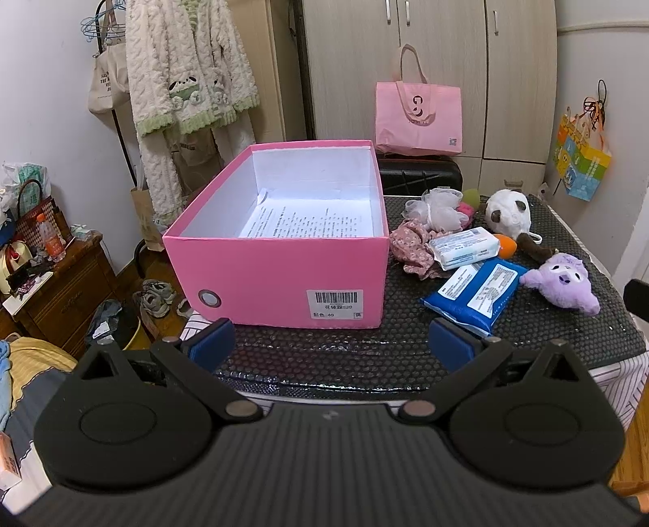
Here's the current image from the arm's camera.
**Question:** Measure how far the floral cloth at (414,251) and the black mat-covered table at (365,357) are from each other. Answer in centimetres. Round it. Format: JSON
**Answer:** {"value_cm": 14}

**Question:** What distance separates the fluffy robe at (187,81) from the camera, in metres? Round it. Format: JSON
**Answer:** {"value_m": 0.81}

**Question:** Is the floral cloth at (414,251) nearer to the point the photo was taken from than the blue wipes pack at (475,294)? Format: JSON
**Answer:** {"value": false}

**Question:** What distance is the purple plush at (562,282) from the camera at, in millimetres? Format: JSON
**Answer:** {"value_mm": 267}

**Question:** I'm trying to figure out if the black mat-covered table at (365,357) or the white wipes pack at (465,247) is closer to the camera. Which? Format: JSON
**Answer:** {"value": "black mat-covered table"}

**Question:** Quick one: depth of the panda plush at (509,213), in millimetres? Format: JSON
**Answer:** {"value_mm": 371}

